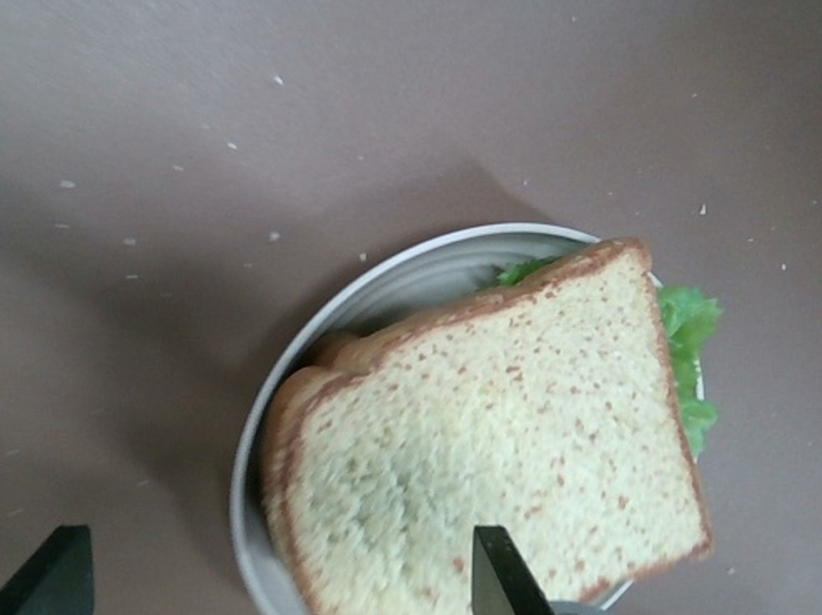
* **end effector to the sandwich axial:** 4 cm.
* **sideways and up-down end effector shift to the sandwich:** Right: 6 cm and up: 0 cm.
